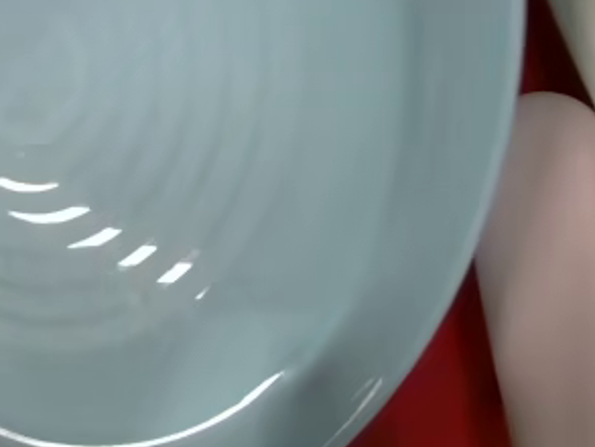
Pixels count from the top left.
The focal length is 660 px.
the pale blue plate @ <84, 189> / the surface at <439, 409> distance	8.1 cm
distance from camera to the pale blue plate @ <84, 189>	13.3 cm
the surface at <82, 68> distance to camera	13.1 cm
nearer to lens (the surface at <185, 242> / the surface at <409, 242>)	the surface at <409, 242>
depth to the surface at <413, 348>	9.9 cm
camera-to-surface at <439, 409> distance	11.5 cm
the surface at <334, 59> depth	11.3 cm
